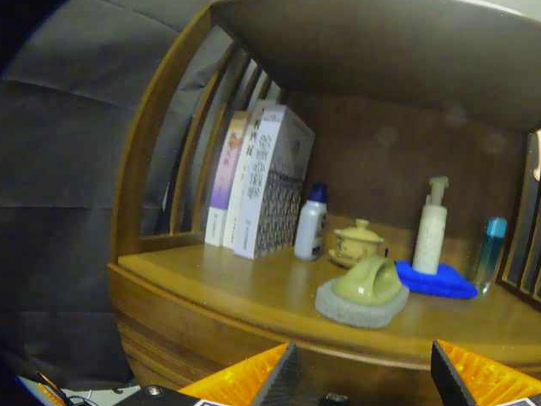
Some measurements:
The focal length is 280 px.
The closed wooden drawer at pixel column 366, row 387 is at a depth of 15.9 cm.
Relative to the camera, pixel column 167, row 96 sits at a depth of 29.0 cm.
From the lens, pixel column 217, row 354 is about 21.7 cm away.
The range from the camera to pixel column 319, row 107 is 56.6 cm.
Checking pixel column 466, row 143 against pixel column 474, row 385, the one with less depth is pixel column 474, row 385.
